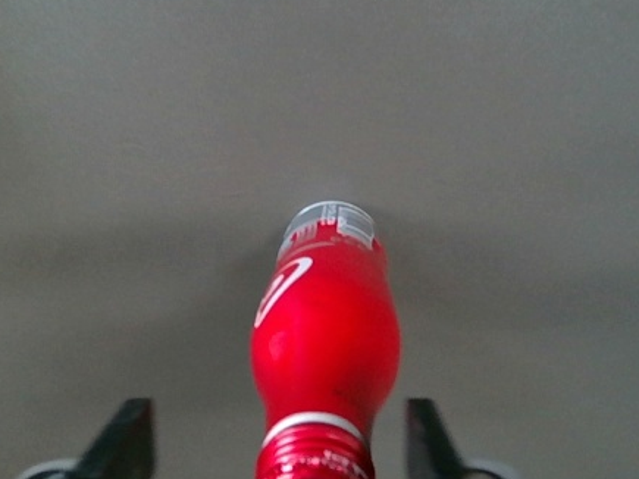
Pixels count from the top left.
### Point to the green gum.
I can't tell, because I don't see any green gum.

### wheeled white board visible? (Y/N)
N

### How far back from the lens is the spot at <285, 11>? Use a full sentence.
Seen from the camera, the spot at <285, 11> lies at a depth of 25.6 centimetres.

